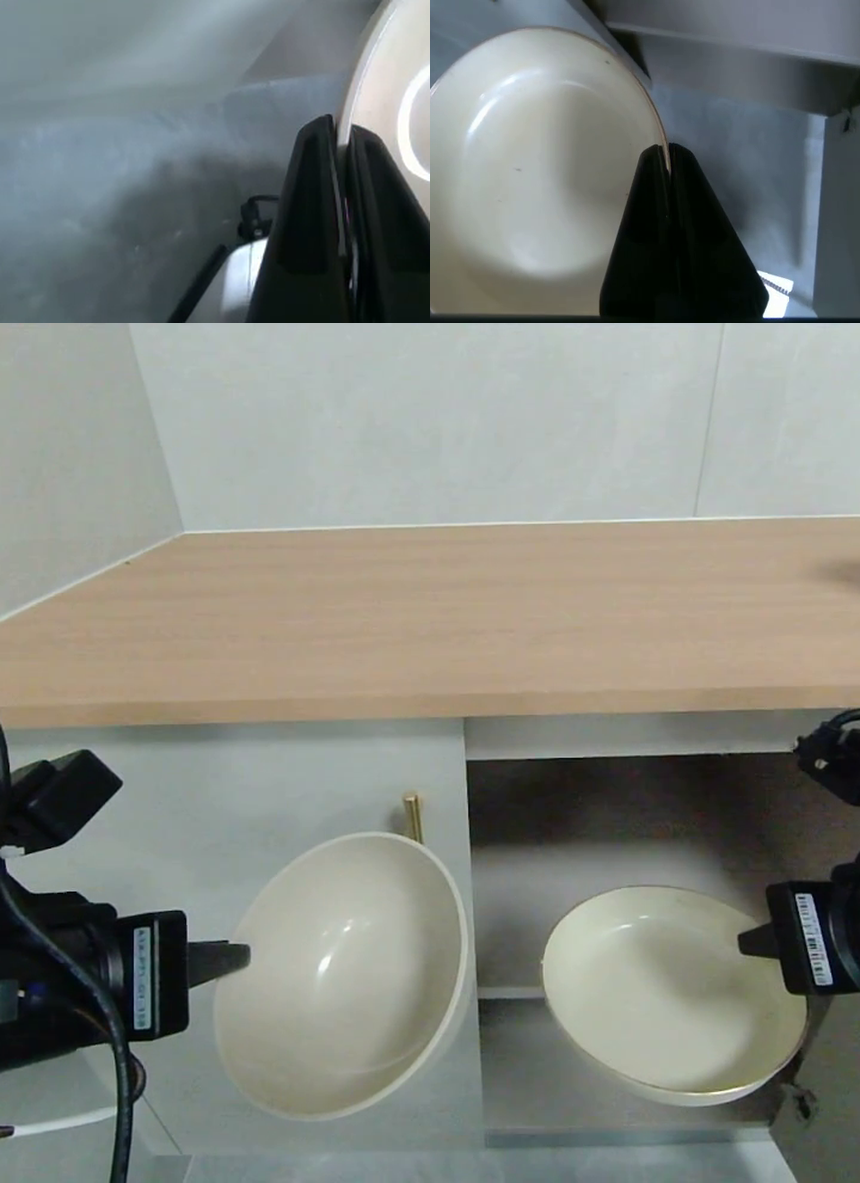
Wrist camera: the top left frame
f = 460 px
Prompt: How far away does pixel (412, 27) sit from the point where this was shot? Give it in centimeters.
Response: roughly 14.6 centimeters

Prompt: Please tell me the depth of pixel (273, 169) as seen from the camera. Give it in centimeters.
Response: roughly 79.7 centimeters

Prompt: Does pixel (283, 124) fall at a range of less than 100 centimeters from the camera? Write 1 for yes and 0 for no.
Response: 1

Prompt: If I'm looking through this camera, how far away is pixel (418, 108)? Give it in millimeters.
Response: roughly 173 millimeters

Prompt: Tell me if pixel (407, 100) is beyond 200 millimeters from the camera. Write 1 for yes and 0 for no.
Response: 0

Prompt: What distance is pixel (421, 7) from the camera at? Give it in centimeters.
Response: roughly 14.1 centimeters

